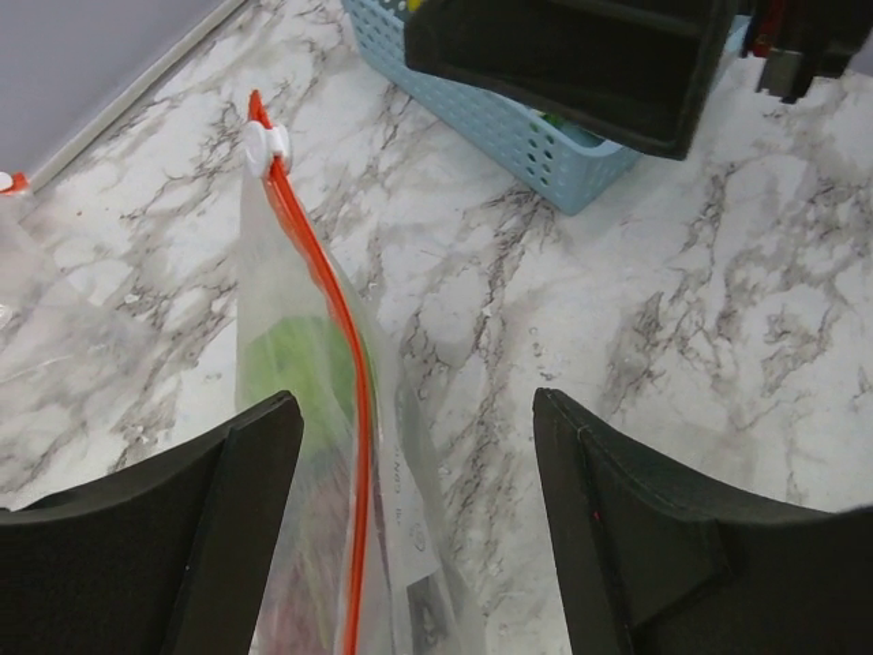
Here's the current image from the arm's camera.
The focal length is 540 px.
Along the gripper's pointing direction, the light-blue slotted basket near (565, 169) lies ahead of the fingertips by two hundred fifty-three millimetres.
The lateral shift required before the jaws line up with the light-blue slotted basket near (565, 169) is ninety-eight millimetres right.
